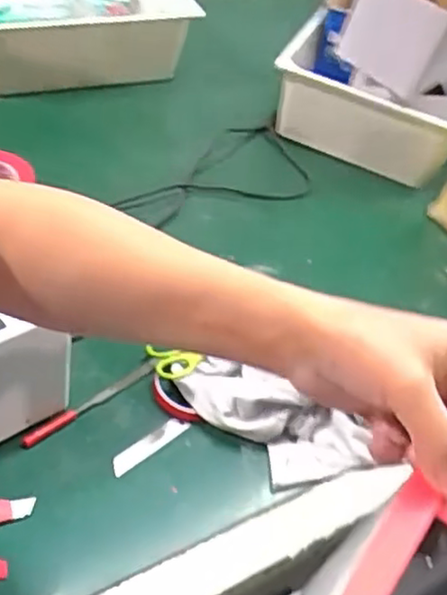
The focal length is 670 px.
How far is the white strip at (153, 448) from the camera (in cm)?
67.5
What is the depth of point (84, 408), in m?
0.69
